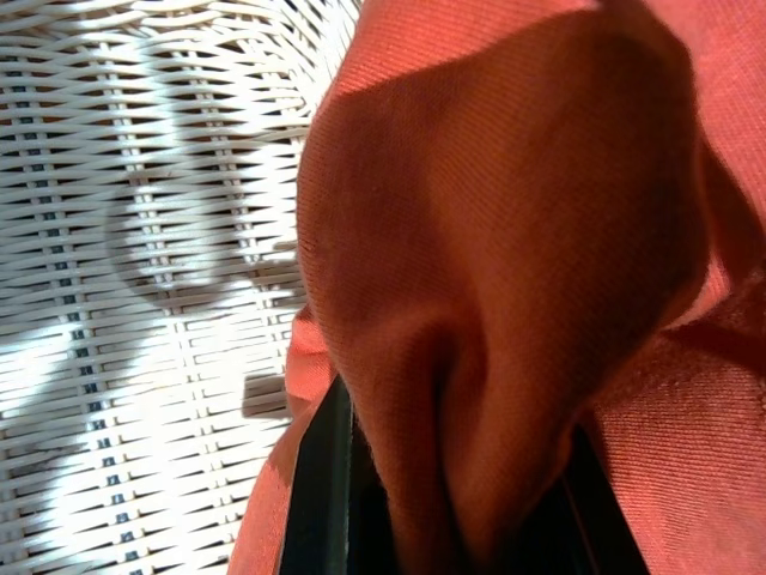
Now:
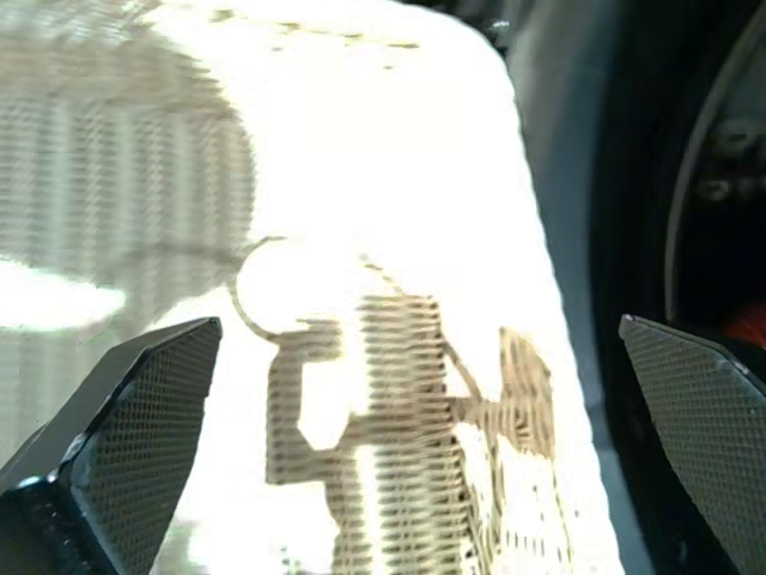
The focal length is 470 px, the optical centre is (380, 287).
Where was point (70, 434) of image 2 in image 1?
on the gripper
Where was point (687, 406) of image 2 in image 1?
on the gripper
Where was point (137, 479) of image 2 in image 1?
on the gripper
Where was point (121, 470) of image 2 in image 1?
on the gripper
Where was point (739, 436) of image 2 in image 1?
on the gripper
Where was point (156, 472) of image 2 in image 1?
on the gripper
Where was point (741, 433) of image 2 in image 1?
on the gripper
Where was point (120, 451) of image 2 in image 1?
on the gripper
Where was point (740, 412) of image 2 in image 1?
on the gripper
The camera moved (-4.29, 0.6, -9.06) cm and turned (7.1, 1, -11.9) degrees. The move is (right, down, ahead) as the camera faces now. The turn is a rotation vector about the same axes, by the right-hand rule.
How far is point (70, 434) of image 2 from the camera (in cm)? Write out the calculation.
In image 1: it moves with the camera, so can't triangulate
Depth ≈ 6.2 cm
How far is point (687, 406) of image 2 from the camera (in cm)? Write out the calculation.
In image 1: it moves with the camera, so can't triangulate
Depth ≈ 8.5 cm
